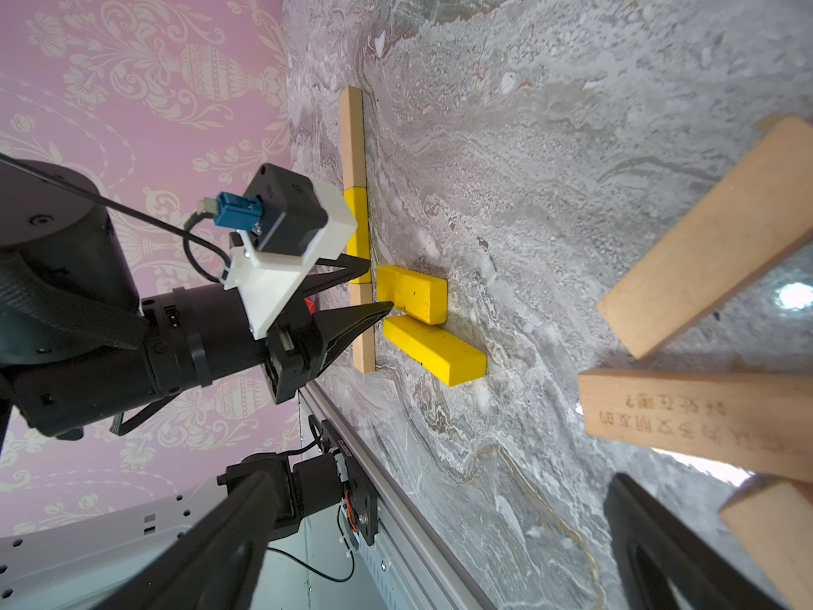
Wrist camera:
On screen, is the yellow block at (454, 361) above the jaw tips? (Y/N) Y.
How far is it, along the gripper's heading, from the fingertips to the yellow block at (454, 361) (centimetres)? Still 10.5 centimetres.
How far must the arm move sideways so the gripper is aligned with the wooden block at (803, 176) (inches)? 3.7 inches right to line up with the wooden block at (803, 176).
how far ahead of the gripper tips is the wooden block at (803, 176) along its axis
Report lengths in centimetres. Around 2.9 centimetres forward.
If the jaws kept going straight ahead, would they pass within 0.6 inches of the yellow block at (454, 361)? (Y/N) N
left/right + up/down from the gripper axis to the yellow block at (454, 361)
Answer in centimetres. The in-plane displacement from the gripper axis to the yellow block at (454, 361) amounts to 1.0 centimetres right and 3.4 centimetres down.
